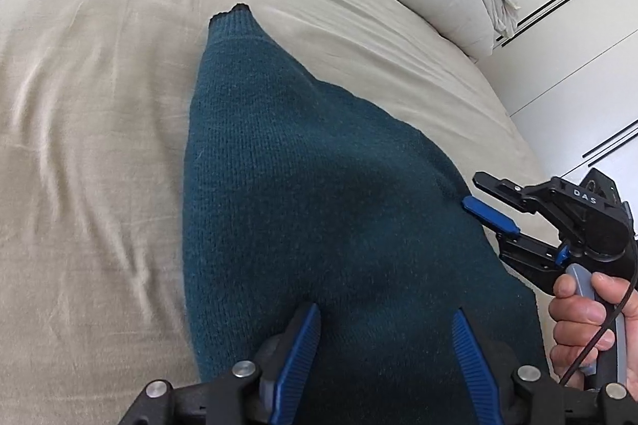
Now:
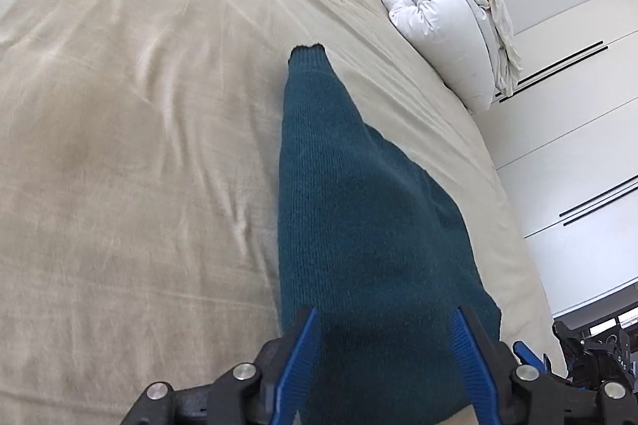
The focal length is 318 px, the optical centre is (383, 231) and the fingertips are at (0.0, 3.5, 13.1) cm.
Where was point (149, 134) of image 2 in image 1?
[20, 190]
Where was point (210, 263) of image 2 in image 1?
[102, 347]
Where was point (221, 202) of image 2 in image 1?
[113, 251]
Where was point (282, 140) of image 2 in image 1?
[185, 141]
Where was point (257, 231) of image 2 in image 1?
[166, 279]
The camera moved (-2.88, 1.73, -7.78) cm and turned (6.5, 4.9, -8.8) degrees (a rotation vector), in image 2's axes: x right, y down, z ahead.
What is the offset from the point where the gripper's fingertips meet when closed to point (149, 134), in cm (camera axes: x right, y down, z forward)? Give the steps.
In image 1: (20, 190)
Lens distortion: too large to triangulate
Depth by eye ≈ 12.9 cm
Right of the camera ≈ -12.5 cm
Down from the camera ≈ -5.1 cm
From the fingertips = (right, down, depth) − fingertips = (-12.5, -5.1, 12.9) − (0.0, 3.5, 13.1) = (-12.5, -8.6, -0.2) cm
Between the fingers? no
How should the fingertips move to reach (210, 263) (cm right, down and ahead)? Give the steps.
In image 1: (102, 347)
Lens distortion: too large to triangulate
Depth by eye ≈ 14.0 cm
Right of the camera ≈ -8.5 cm
Down from the camera ≈ 1.6 cm
From the fingertips = (right, down, depth) − fingertips = (-8.5, 1.6, 14.0) − (0.0, 3.5, 13.1) = (-8.5, -1.9, 0.9) cm
Between the fingers? no
